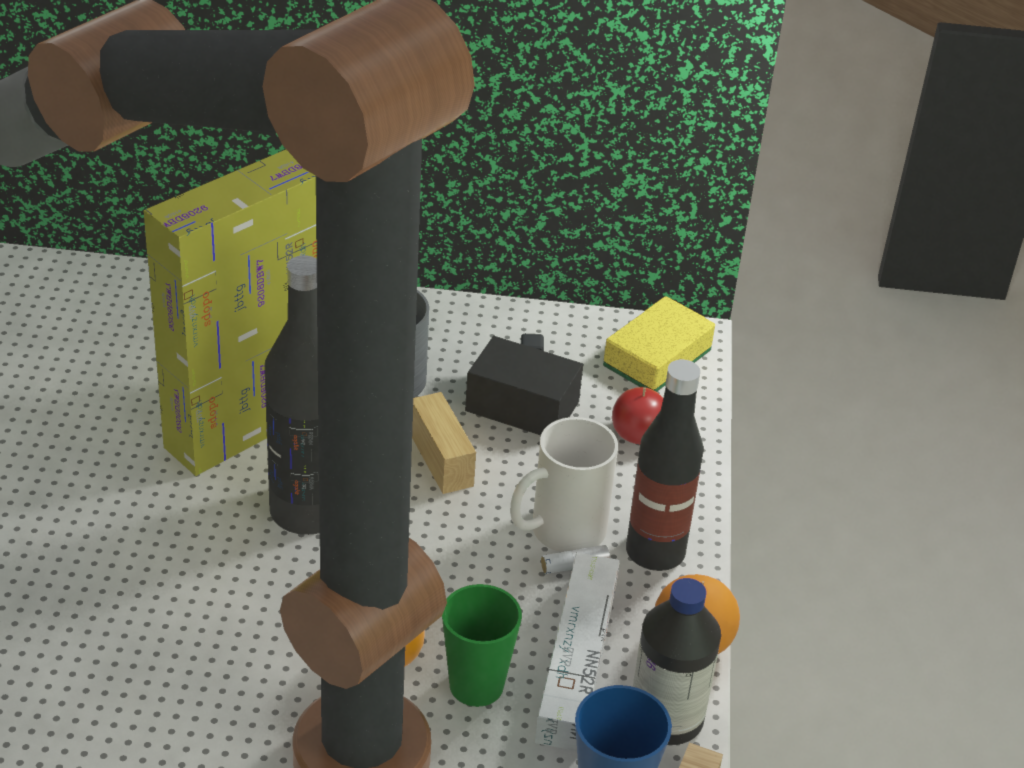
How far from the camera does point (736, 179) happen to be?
6.962ft

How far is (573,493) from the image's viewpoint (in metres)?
1.754

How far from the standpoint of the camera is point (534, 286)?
2.249 m

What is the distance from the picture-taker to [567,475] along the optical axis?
1.740 meters

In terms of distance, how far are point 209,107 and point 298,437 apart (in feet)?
1.679

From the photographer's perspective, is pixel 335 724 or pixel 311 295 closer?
pixel 335 724

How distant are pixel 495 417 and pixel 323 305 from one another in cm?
71.0

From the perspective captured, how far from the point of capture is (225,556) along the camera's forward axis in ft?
5.824

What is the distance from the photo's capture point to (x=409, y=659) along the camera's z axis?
65.19 inches

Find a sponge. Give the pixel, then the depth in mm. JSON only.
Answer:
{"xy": [658, 343], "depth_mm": 2004}

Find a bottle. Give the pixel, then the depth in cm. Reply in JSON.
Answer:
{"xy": [667, 475], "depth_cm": 171.3}

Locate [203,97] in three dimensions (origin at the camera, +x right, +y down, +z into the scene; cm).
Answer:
(-21.3, -19.7, 126.7)

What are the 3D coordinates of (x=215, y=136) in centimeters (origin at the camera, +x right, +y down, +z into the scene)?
(-34.7, -29.0, 215.1)

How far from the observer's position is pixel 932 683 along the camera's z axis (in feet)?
8.985

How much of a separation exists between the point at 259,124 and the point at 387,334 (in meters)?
0.165

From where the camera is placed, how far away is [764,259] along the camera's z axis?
3531 millimetres

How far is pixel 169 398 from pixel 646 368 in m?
0.511

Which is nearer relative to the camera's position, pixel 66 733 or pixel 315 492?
pixel 66 733

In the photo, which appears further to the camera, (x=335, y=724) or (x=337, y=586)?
(x=335, y=724)
